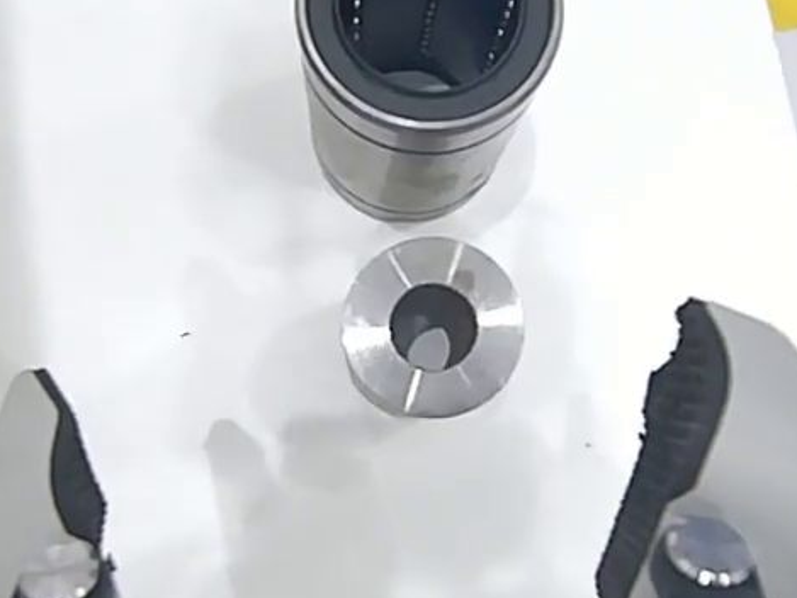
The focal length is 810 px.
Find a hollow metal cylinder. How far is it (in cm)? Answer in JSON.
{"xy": [423, 7], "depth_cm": 18.9}
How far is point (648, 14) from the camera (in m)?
0.226
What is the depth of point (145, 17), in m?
0.222
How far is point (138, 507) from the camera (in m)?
0.213
